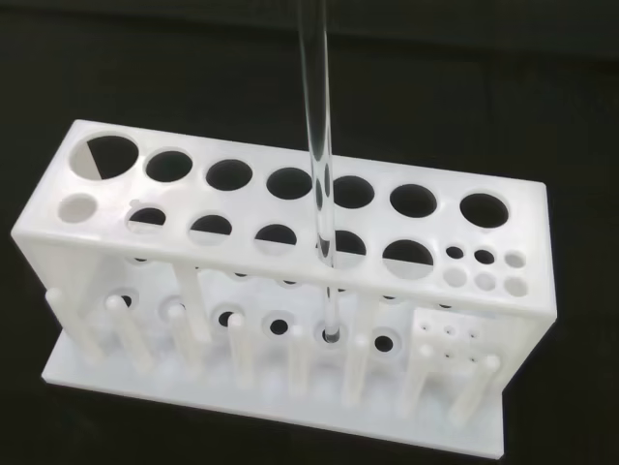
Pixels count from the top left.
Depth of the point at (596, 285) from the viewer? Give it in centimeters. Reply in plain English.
The estimated depth of the point at (596, 285) from the camera is 34.7 centimeters.

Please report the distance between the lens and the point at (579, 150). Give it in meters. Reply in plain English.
Relative to the camera, the point at (579, 150) sits at a depth of 0.412 meters.

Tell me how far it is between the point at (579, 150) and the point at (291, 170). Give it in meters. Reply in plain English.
As the crow flies, the point at (579, 150) to the point at (291, 170) is 0.236 meters.

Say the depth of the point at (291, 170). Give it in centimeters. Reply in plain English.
The point at (291, 170) sits 28.1 centimeters from the camera.

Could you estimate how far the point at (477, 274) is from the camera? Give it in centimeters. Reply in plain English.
Relative to the camera, the point at (477, 274) sits at a depth of 24.3 centimeters.

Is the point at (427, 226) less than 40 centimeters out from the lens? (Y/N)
Y

